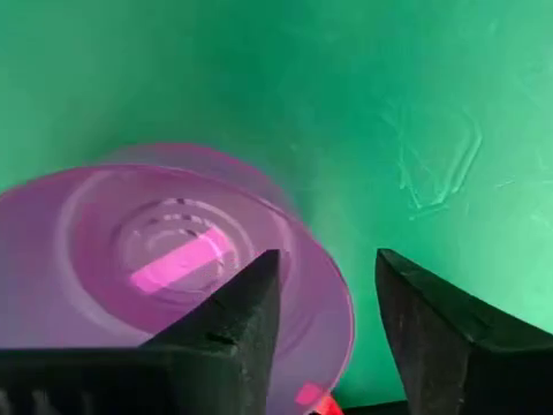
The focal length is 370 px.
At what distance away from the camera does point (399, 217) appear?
5.68 inches

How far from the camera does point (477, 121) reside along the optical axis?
12.8cm

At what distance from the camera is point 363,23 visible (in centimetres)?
11.6

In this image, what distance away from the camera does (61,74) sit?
0.125 m

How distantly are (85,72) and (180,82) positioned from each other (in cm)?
3.0

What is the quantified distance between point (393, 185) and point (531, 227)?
0.206ft

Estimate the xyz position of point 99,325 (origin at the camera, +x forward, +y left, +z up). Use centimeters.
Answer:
(13.9, 6.4, -4.3)

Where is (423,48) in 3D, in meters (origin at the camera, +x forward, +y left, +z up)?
(0.119, -0.048, 0.052)

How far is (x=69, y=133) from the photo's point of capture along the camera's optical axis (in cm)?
13.3

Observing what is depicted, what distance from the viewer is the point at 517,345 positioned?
56mm

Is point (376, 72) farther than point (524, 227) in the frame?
No

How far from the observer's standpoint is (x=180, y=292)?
5.59 inches

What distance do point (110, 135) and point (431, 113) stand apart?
112 millimetres

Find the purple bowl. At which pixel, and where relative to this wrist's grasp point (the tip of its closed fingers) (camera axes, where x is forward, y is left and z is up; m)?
(142, 259), offset (0.030, 0.066, 0.000)

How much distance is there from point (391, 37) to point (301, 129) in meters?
0.042

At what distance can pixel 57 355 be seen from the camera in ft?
0.117
